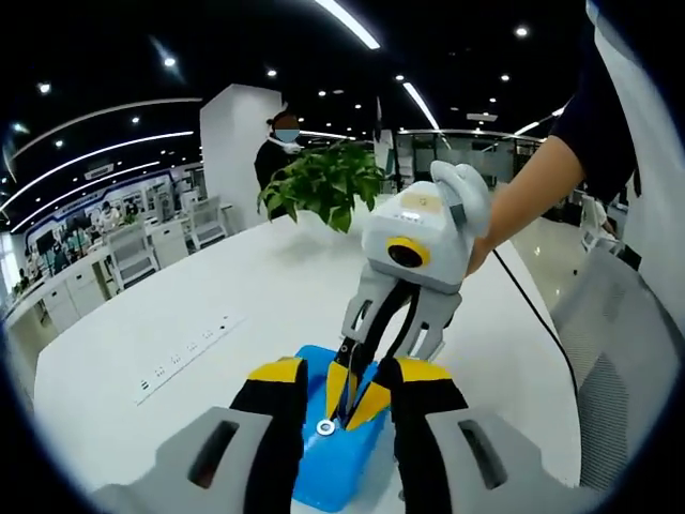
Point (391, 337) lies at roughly 33cm from the camera.
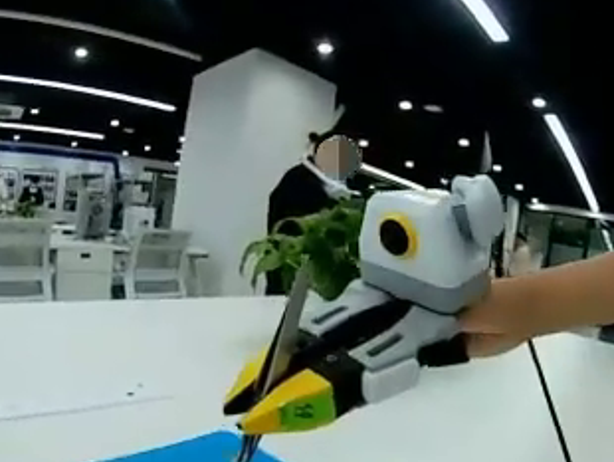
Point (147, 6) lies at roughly 313cm from the camera.
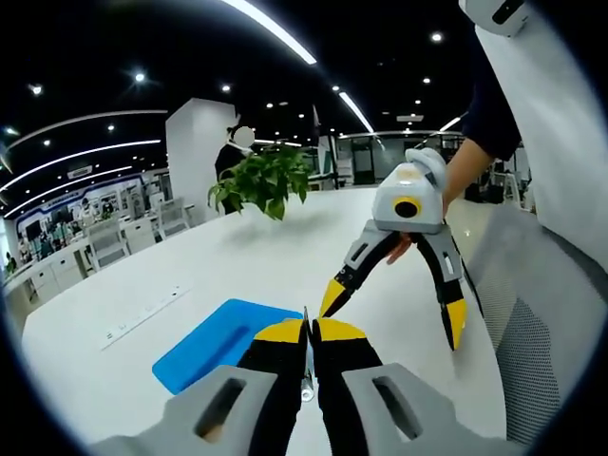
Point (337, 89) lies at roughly 335cm from the camera.
